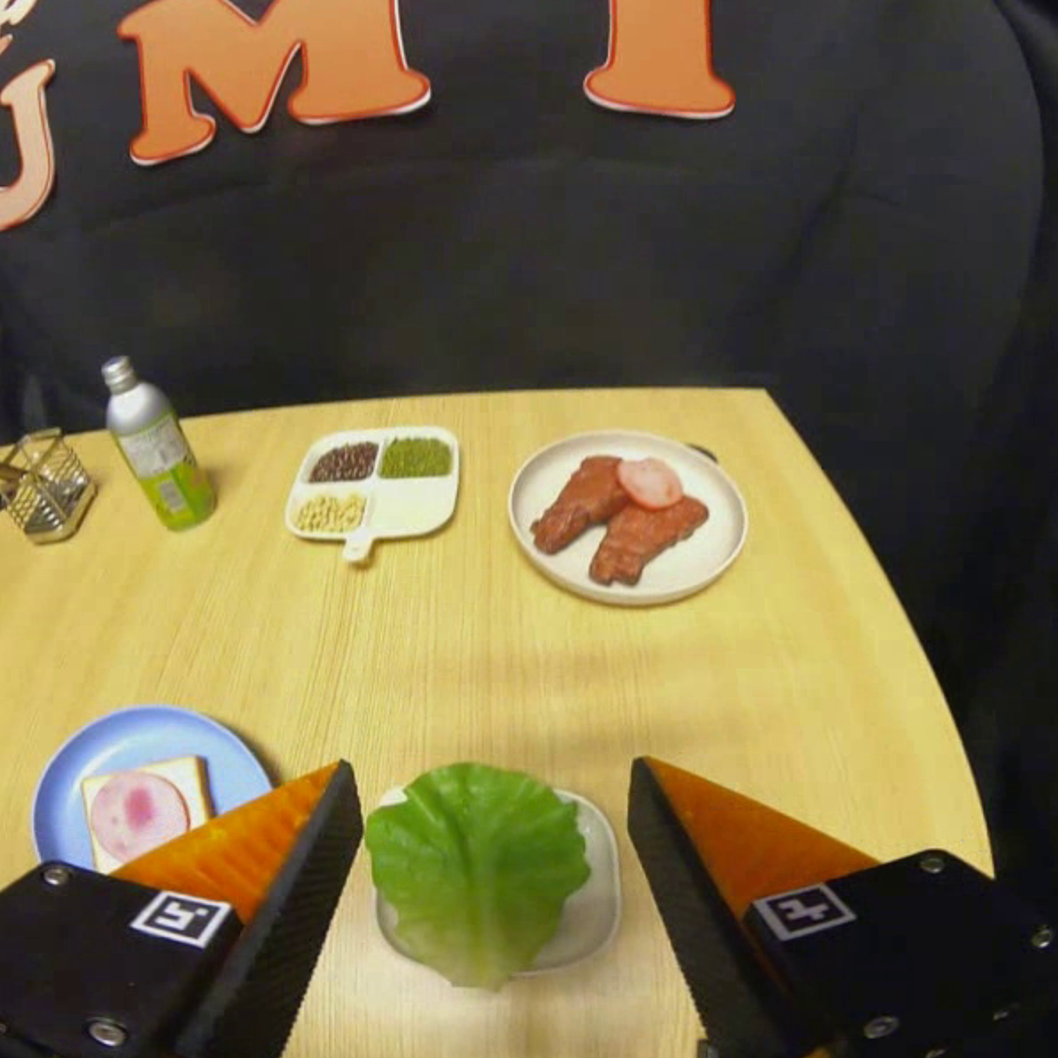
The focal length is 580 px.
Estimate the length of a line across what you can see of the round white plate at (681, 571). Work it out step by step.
Real size ≈ 20.8 cm
Edges: (509, 518), (745, 518)
Size in pixels = 745 - 509 = 236 px
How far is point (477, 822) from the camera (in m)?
0.273
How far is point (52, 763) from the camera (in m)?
0.299
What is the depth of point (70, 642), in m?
0.422
